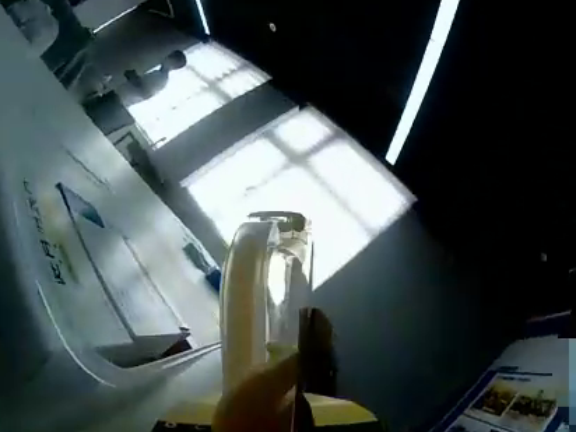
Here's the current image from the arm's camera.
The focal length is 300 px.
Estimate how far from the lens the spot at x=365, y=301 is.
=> It's about 8.2 feet away.
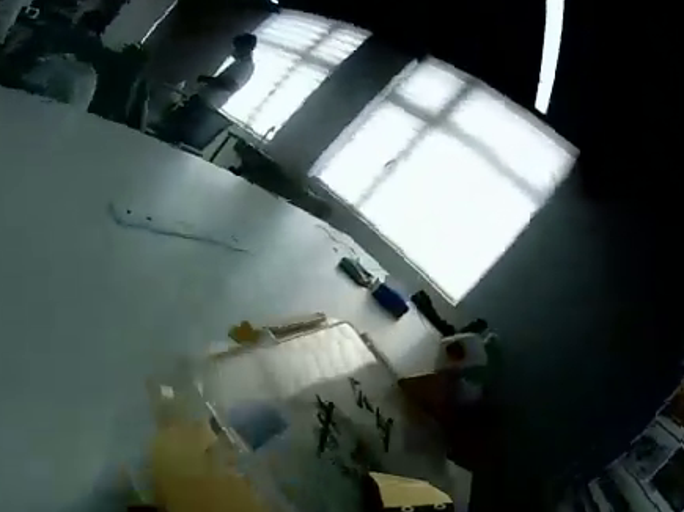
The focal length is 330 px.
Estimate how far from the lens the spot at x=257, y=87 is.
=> It's about 13.1 feet away.
